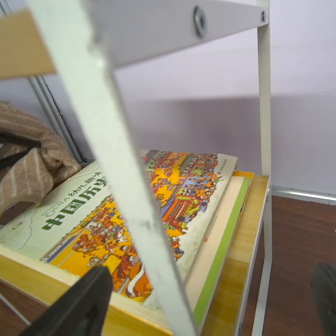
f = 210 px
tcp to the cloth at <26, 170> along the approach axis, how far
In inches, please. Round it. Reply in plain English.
Close to 6 in.

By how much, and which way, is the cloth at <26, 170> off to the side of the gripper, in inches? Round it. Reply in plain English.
It's 9 in left.

